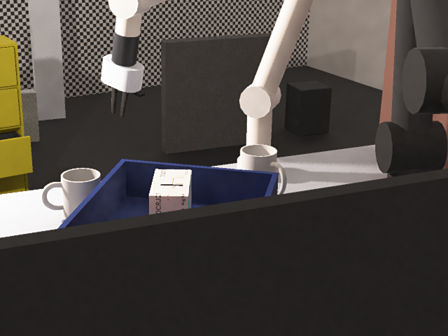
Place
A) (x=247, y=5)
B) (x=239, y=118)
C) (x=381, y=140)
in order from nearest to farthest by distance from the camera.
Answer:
(x=381, y=140) → (x=239, y=118) → (x=247, y=5)

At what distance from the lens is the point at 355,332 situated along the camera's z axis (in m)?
0.730

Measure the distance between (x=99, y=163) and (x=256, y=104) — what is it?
2.310 m

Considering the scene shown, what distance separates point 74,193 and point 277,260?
72.7cm

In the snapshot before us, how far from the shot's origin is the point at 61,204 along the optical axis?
4.421 feet

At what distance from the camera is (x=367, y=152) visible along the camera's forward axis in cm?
171.6

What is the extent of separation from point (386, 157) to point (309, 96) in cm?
288.7

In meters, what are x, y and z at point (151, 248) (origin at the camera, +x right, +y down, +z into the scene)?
(-0.059, 0.065, 0.606)

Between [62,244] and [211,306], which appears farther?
[211,306]

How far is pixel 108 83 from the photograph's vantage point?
1.588 metres

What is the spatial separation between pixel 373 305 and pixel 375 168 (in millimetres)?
920

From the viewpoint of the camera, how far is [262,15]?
5398 mm

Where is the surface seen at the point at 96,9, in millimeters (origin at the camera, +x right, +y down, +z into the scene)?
(-797, -995, 4699)

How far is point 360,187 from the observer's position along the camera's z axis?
681 millimetres

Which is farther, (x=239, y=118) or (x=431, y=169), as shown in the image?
(x=239, y=118)

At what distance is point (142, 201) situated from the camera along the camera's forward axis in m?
1.420

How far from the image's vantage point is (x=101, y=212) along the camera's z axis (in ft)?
4.275
